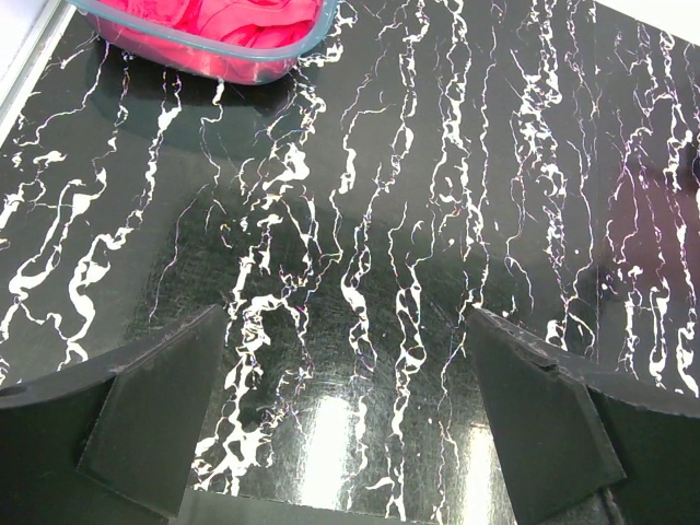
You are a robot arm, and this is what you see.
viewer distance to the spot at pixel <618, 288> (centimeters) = 47.4
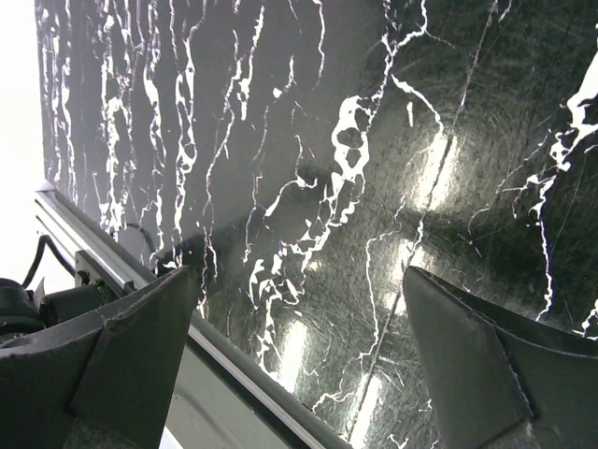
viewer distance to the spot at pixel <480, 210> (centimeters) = 15.9
